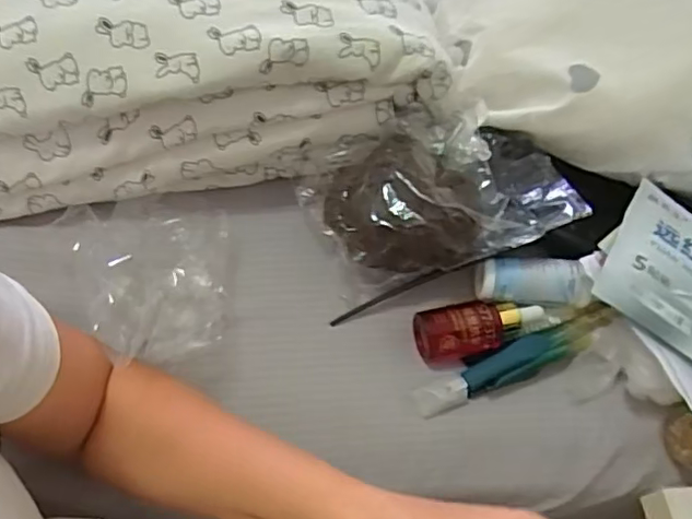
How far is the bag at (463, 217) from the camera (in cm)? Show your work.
Endpoints: (331, 321), (589, 213)
Actual span ≈ 20.6 cm
Span in pixels = sqrt((589 - 331)^2 + (321 - 213)^2) = 280 px
Focal length ≈ 610 px
Distance = focal length * actual span / span in pixels = 610 * 20.6 / 280 = 44.9 cm
